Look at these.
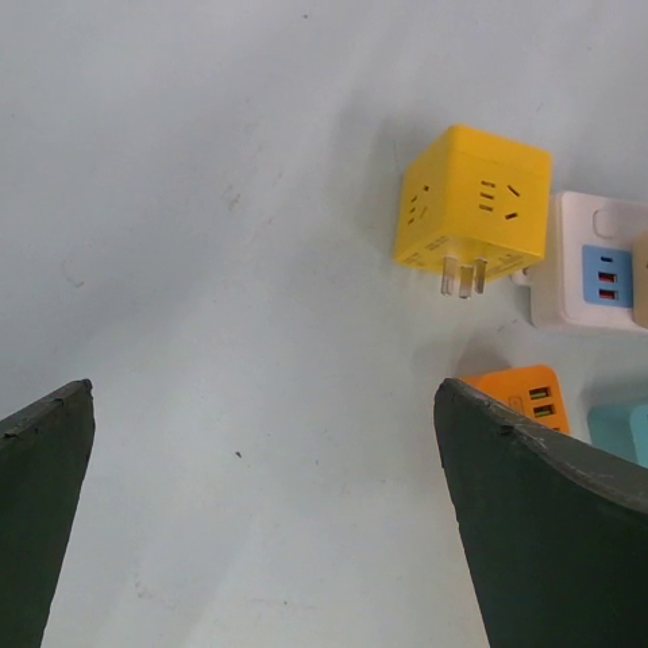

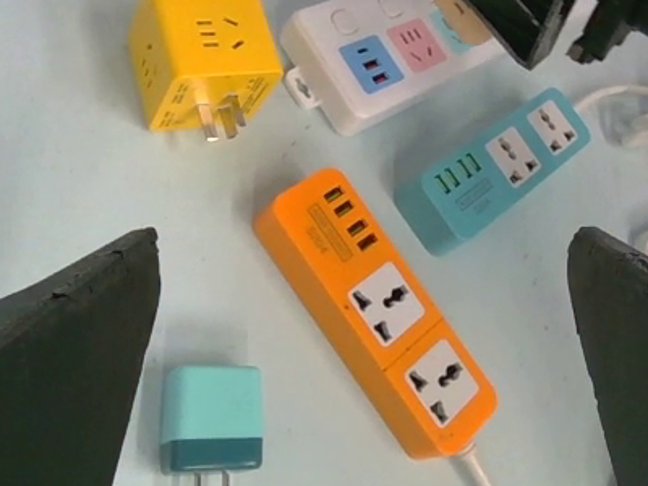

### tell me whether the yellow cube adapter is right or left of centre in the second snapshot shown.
left

